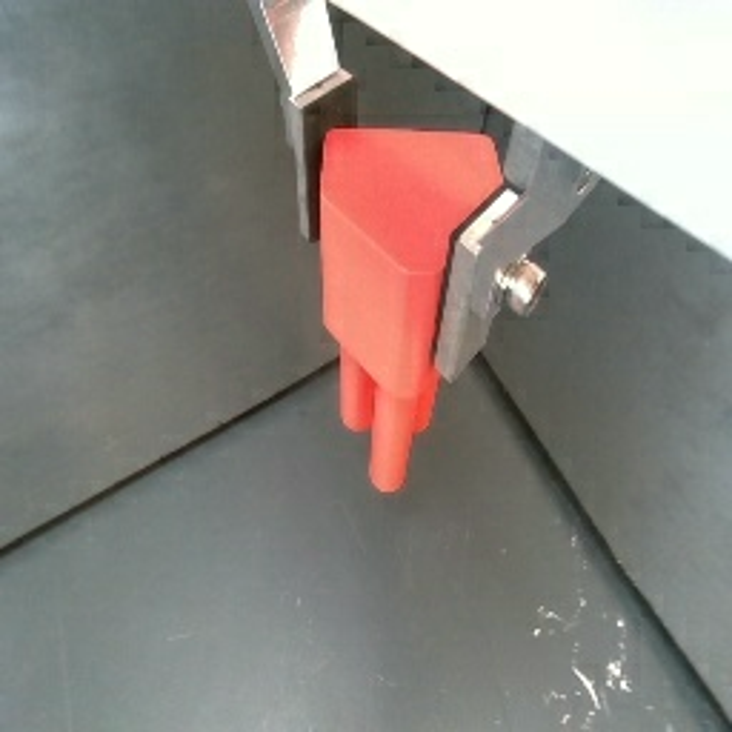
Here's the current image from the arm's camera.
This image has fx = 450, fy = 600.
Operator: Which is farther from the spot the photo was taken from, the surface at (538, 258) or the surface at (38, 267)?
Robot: the surface at (538, 258)
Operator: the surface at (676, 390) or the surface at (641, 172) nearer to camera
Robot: the surface at (641, 172)
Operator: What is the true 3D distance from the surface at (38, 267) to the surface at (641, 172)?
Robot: 25.1 centimeters
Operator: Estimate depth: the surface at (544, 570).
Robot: 22.6 centimeters
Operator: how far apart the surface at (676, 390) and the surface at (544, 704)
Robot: 12.5 centimeters
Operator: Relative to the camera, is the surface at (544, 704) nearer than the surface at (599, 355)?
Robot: yes
